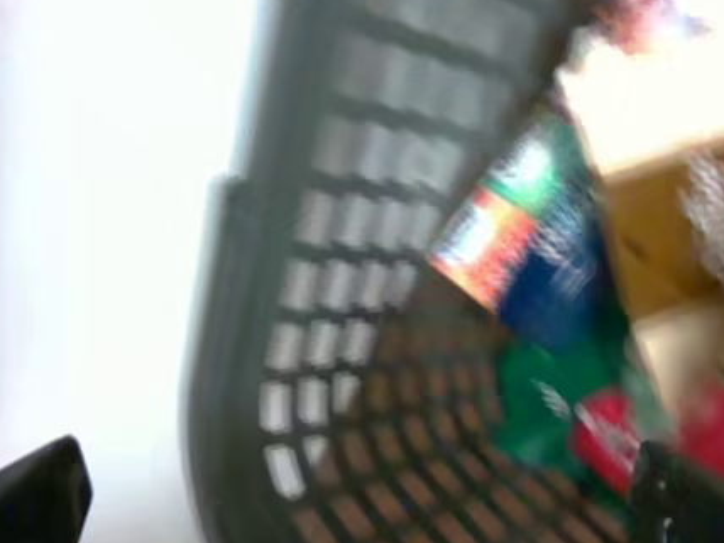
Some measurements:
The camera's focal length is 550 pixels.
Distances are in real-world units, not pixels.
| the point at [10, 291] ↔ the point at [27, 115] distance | 12 centimeters |
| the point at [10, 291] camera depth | 35 centimeters |
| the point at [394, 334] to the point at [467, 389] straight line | 7 centimeters |
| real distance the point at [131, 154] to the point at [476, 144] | 21 centimeters |
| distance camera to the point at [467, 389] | 37 centimeters |
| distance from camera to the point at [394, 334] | 34 centimeters |
